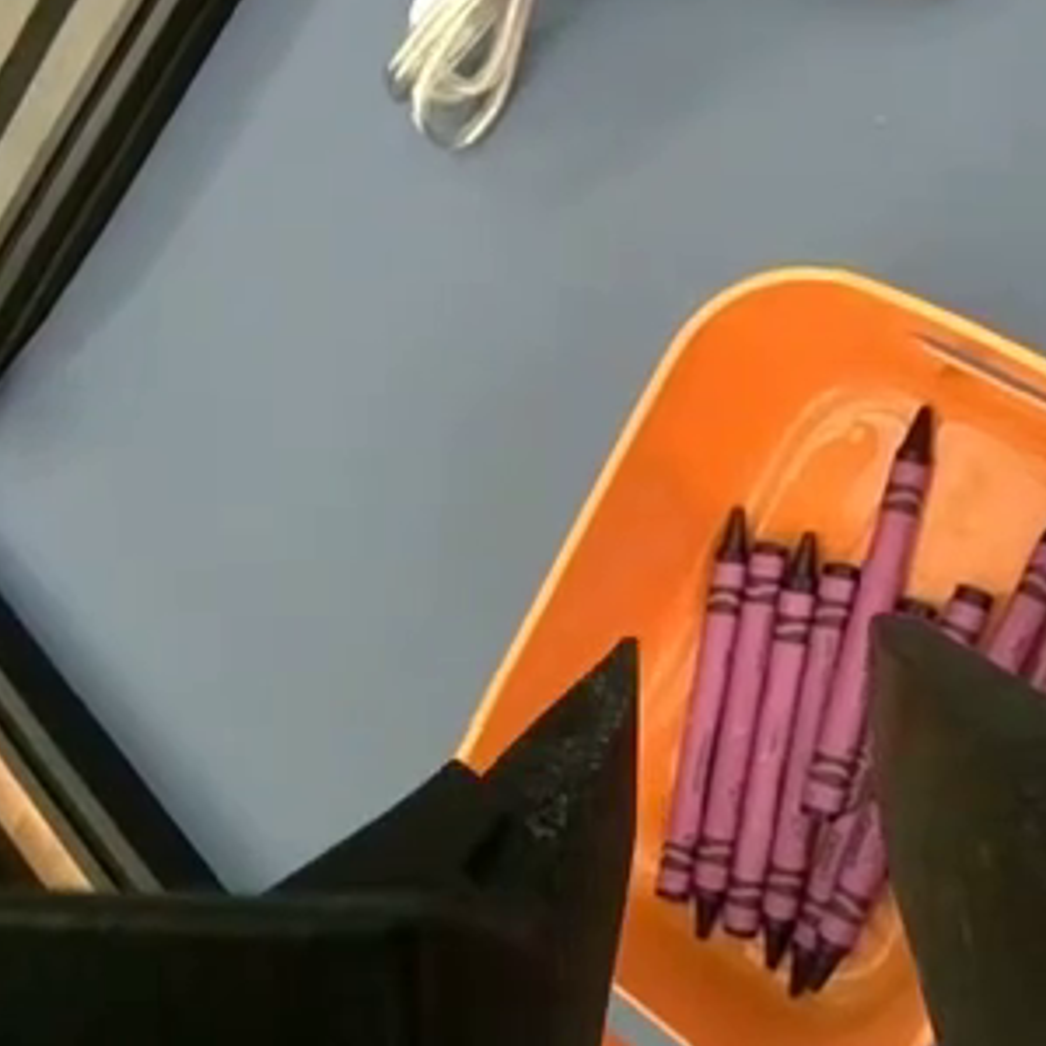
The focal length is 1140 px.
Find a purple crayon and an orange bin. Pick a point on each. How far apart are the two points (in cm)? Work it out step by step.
Purple crayon: at (830, 781), depth ≈ 24.3 cm
Orange bin: at (799, 372), depth ≈ 24.2 cm
Gap in the image plane ≈ 8.8 cm
Depth gap = 24.3 − 24.2 = 0.1 cm
Total distance = √(gap in the image plane² + depth gap²) = √(8.8² + 0.1²) = 8.8 cm
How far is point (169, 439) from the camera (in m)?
0.34
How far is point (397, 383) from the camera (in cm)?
31.0
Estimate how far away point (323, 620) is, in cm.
31.4
